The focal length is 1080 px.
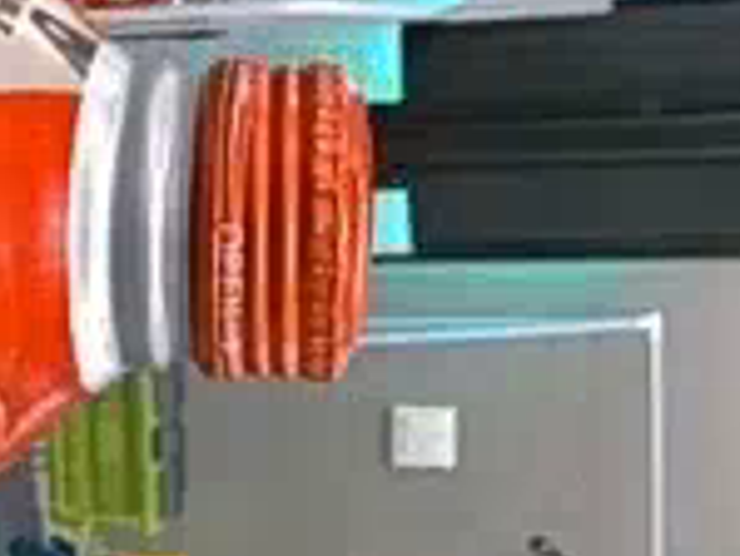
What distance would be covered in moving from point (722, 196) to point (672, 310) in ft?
2.333

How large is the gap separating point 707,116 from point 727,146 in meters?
0.043

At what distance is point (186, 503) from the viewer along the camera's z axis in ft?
7.502

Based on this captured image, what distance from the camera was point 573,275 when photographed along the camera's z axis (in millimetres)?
2122

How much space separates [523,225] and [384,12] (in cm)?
33.8

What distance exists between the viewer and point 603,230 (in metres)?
1.478

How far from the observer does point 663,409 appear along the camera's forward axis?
2.156 metres

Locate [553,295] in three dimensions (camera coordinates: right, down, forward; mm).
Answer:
(338, 29, 2132)

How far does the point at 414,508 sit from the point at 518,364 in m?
0.363

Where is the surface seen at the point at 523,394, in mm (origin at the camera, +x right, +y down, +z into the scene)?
(289, 224, 2192)

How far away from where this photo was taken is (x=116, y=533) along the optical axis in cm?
229.7

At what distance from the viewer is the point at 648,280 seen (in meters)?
2.111

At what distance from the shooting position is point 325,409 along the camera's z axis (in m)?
2.226

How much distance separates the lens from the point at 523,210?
1.458 m

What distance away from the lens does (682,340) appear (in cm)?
212.8

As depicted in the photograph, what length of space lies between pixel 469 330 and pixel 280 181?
1.839 m

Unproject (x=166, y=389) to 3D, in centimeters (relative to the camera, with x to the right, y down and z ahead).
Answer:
(-39.5, 21.3, 204.9)
